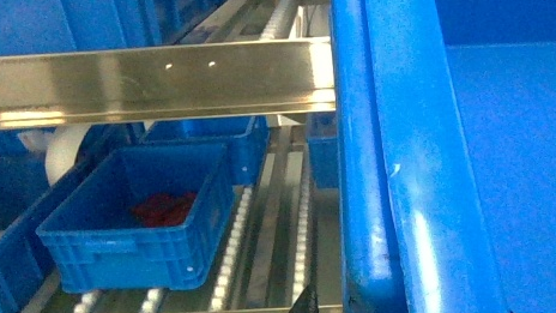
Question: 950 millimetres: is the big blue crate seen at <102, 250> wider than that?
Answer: no

